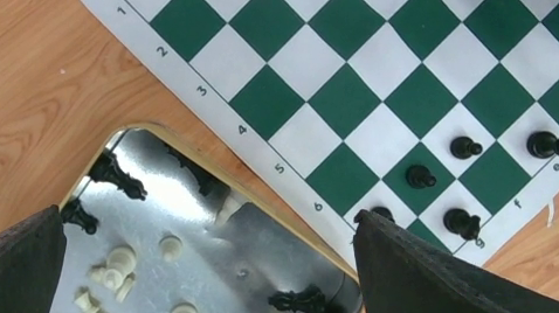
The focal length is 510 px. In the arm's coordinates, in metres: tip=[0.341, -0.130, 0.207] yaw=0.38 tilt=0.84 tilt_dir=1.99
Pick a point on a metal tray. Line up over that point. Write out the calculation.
Metal tray: pixel (247, 261)
Where the gripper would land: (218, 180)
Gap right in the image ~ 0.020 m
Gap up in the image ~ -0.058 m
Image right, in the arm's axes = (cos(yaw), sin(yaw)) = (cos(0.38), sin(0.38)) = (0.929, 0.371)
Image up, in the arm's axes = (-sin(yaw), cos(yaw)) = (-0.371, 0.929)
Move = gap right * image right + gap up * image up = 0.020 * (0.929, 0.371) + (-0.058) * (-0.371, 0.929) = (0.040, -0.046) m
Target = tip + move = (0.341, -0.130) + (0.040, -0.046) = (0.381, -0.176) m
Length of the move = sqrt(0.040**2 + (-0.046)**2) = 0.061 m
Lined up to begin with (within 0.02 m)? 0.061 >= 0.02, so no
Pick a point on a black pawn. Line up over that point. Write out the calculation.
Black pawn: pixel (461, 223)
Where the gripper would land: (218, 180)
Gap right in the image ~ 0.160 m
Gap up in the image ~ -0.029 m
Image right, in the arm's axes = (cos(yaw), sin(yaw)) = (cos(0.38), sin(0.38)) = (0.929, 0.371)
Image up, in the arm's axes = (-sin(yaw), cos(yaw)) = (-0.371, 0.929)
Move = gap right * image right + gap up * image up = 0.160 * (0.929, 0.371) + (-0.029) * (-0.371, 0.929) = (0.159, 0.032) m
Target = tip + move = (0.341, -0.130) + (0.159, 0.032) = (0.500, -0.098) m
Length of the move = sqrt(0.159**2 + 0.032**2) = 0.162 m
Lined up to begin with (within 0.02 m)? 0.162 >= 0.02, so no
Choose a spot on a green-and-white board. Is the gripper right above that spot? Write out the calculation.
Green-and-white board: pixel (344, 7)
Where the gripper would land: (218, 180)
Gap right in the image ~ 0.080 m
Gap up in the image ~ 0.112 m
Image right, in the arm's axes = (cos(yaw), sin(yaw)) = (cos(0.38), sin(0.38)) = (0.929, 0.371)
Image up, in the arm's axes = (-sin(yaw), cos(yaw)) = (-0.371, 0.929)
Move = gap right * image right + gap up * image up = 0.080 * (0.929, 0.371) + 0.112 * (-0.371, 0.929) = (0.033, 0.134) m
Target = tip + move = (0.341, -0.130) + (0.033, 0.134) = (0.374, 0.004) m
Length of the move = sqrt(0.033**2 + 0.134**2) = 0.138 m
Lined up (within 0.02 m)? 0.138 >= 0.02, so no
